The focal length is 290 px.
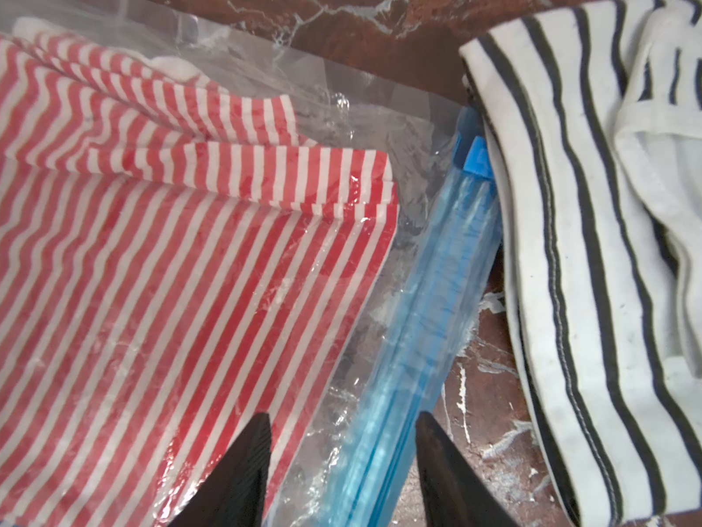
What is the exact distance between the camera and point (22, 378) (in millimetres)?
122

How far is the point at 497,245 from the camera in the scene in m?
0.142

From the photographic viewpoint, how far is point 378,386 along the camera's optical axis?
14.4 cm

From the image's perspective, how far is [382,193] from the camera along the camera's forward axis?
12.4 cm

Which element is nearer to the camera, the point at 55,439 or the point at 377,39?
the point at 55,439

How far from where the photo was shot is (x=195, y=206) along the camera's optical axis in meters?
0.127

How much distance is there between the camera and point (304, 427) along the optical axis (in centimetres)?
13.1

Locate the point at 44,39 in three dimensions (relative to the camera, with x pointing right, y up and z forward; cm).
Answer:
(-13.2, 9.0, 12.0)

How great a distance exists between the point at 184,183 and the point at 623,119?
182 mm

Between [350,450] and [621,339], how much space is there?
12.6 cm

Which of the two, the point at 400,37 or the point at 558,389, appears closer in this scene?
the point at 558,389

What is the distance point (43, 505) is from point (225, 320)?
0.100 meters

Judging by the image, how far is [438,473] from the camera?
0.074 metres

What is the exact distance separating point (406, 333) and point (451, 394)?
0.035m

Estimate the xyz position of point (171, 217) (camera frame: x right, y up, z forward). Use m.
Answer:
(-0.079, 0.019, 0.126)

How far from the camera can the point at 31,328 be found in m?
0.123
